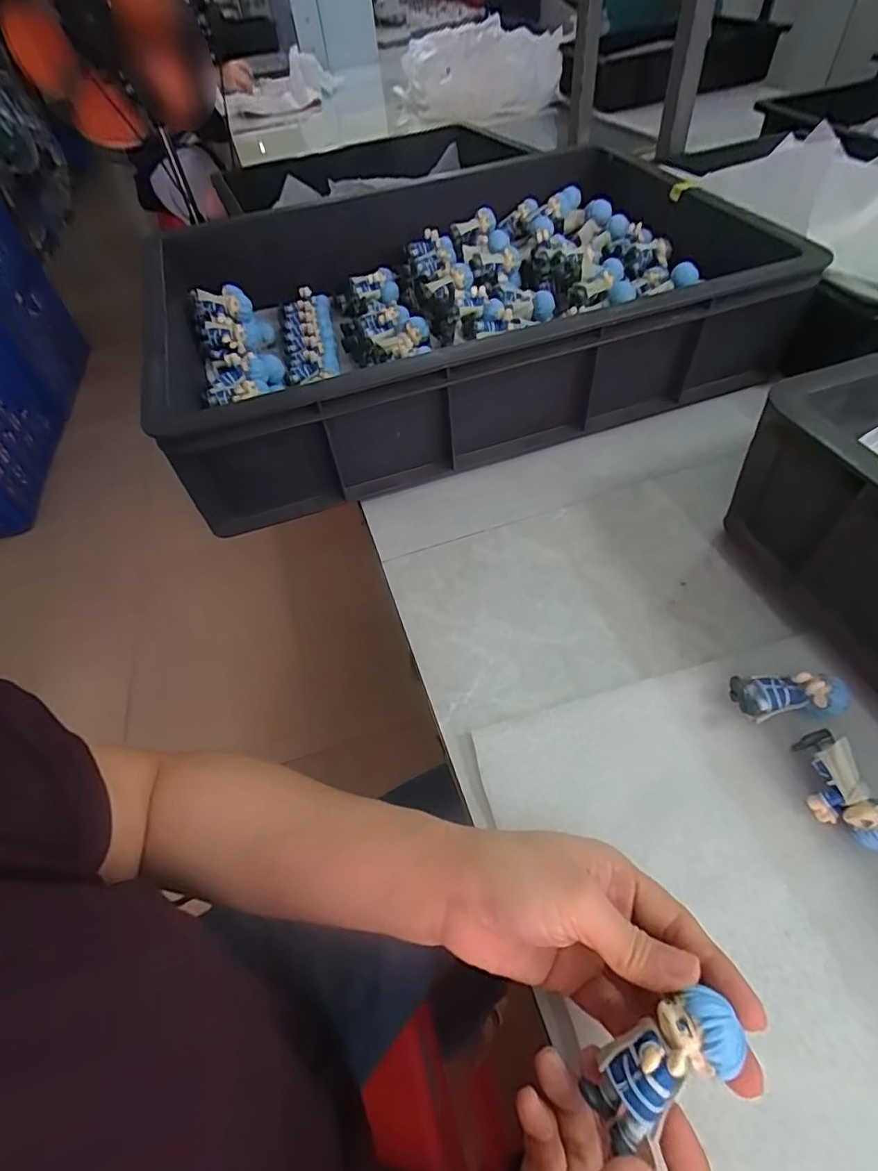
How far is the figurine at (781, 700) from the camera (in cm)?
32.2
